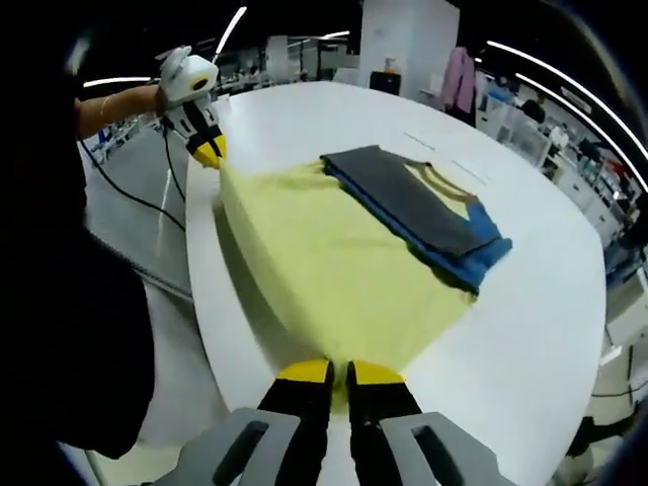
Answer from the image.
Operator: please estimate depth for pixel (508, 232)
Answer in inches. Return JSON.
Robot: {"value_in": 11.3}
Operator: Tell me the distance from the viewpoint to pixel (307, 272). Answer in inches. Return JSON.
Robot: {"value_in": 8.8}
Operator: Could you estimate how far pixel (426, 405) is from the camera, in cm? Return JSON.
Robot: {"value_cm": 14.4}
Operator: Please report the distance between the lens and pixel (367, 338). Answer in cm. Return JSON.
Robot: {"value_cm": 18.2}
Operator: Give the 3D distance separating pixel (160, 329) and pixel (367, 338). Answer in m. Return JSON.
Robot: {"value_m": 0.211}
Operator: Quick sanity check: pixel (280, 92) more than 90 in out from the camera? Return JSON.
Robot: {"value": false}
